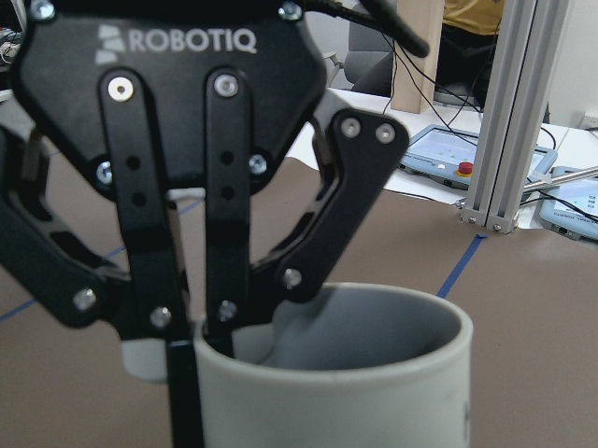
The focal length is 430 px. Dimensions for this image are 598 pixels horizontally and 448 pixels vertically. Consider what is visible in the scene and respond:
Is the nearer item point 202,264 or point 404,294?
point 404,294

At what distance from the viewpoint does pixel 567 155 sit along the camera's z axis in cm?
98.2

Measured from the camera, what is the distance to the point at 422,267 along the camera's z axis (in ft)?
1.746

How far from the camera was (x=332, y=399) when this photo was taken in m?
0.098

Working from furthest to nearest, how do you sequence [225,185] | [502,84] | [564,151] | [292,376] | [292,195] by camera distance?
1. [564,151]
2. [292,195]
3. [502,84]
4. [225,185]
5. [292,376]

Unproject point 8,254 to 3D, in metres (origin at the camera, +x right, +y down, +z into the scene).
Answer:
(-0.079, 0.009, 0.116)

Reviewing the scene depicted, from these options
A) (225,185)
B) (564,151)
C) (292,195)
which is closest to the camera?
(225,185)

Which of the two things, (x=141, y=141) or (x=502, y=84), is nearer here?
(x=141, y=141)

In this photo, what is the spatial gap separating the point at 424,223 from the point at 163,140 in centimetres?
53.4

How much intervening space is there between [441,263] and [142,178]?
1.560ft

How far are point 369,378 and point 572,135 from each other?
1.202 metres

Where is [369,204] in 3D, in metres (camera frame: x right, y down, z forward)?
(0.022, -0.006, 0.135)

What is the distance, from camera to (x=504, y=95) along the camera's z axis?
49.5cm

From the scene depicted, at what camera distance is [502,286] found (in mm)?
497

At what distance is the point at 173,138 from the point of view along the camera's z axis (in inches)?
4.75

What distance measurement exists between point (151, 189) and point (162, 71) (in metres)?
0.032

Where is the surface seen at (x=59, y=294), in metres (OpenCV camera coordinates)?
(-0.066, 0.020, 0.119)

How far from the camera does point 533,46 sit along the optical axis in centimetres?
45.5

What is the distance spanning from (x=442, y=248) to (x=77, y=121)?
51.0 centimetres

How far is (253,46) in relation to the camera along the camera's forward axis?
0.397 ft

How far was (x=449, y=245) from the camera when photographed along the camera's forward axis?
1.850 ft

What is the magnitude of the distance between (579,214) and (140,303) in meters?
0.800
